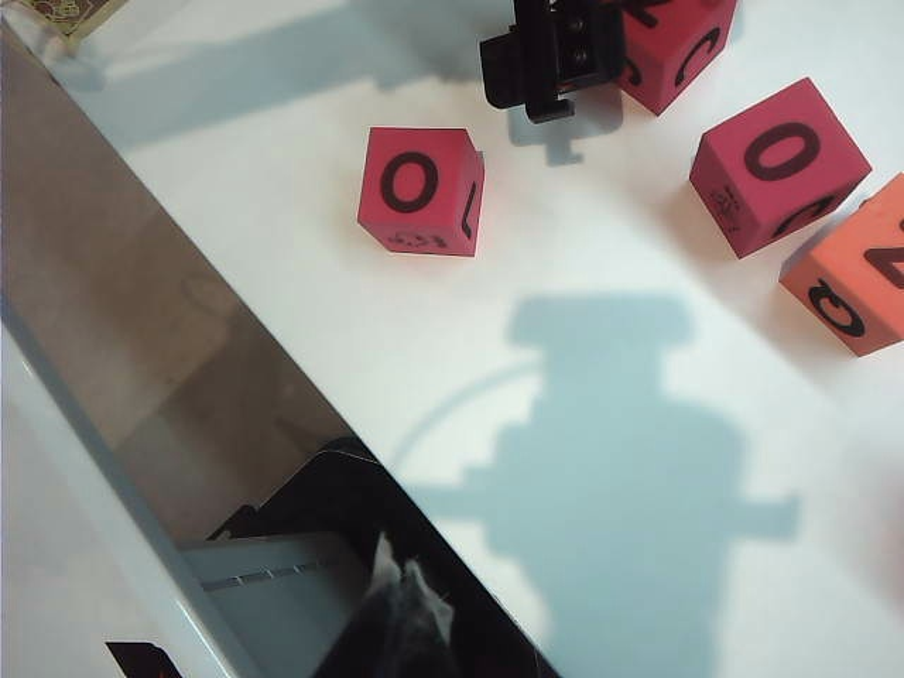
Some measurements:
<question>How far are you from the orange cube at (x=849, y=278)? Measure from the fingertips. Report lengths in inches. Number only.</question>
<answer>9.7</answer>
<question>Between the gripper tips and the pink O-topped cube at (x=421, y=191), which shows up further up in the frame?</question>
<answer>the pink O-topped cube at (x=421, y=191)</answer>
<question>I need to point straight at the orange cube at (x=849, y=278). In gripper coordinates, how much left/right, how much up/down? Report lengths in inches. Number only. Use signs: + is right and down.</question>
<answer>6.5, 1.4</answer>
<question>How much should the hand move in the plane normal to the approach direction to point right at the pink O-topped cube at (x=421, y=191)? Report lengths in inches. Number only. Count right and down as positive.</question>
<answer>-0.6, 0.9</answer>
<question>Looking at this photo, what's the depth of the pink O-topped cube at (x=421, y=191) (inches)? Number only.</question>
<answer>12.4</answer>
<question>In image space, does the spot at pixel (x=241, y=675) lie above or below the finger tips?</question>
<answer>below</answer>
